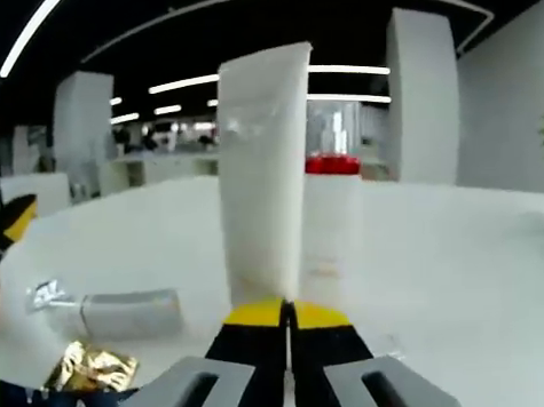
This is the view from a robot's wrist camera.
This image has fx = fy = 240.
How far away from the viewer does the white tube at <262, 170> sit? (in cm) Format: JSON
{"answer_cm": 11.6}
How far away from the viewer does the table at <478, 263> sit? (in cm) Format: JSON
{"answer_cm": 23.5}
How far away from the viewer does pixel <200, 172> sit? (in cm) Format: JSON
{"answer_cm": 272.4}
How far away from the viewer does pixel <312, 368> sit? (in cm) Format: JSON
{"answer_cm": 6.2}
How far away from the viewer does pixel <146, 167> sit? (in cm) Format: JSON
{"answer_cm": 274.8}
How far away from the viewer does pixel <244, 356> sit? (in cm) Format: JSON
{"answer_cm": 6.7}
